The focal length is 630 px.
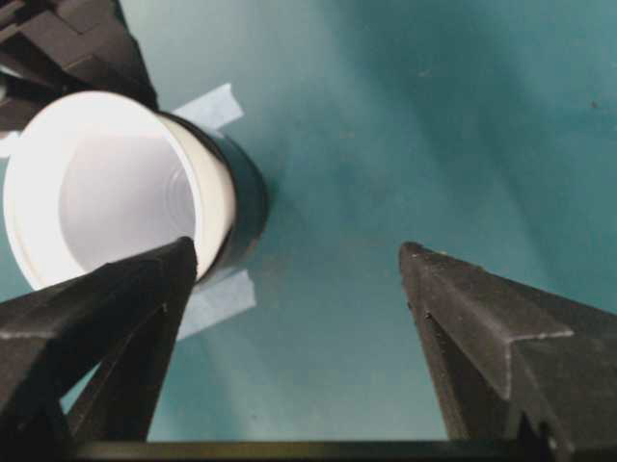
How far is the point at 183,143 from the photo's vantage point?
22.2 cm

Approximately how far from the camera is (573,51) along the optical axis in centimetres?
29.3

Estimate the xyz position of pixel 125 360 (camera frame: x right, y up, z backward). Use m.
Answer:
(-0.036, -0.025, -0.128)

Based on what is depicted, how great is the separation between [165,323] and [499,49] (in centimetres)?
22.6

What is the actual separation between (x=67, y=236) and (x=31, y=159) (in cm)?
3.4

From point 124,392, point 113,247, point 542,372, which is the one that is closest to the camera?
point 542,372

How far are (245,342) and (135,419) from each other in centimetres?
18.5

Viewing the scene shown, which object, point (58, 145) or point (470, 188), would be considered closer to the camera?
point (58, 145)

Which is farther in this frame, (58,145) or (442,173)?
(442,173)

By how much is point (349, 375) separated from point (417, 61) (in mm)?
157

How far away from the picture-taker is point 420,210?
0.303 m

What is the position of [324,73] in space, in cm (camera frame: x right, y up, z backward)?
(1.0, 8.2, -30.8)

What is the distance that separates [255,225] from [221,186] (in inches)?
2.41

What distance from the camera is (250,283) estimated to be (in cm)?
31.4

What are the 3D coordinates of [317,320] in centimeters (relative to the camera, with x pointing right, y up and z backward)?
(0.6, -4.0, -31.1)

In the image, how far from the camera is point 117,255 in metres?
0.263

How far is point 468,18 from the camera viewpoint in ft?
0.978

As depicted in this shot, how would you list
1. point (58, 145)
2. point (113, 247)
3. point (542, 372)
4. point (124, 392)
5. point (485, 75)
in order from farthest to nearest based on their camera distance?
point (485, 75)
point (113, 247)
point (58, 145)
point (124, 392)
point (542, 372)

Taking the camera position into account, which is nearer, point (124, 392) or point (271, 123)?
point (124, 392)

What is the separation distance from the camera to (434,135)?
30.2 centimetres

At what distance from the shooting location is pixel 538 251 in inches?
11.67

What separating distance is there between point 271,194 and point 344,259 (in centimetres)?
4.9

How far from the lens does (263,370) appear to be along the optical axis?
1.032 ft
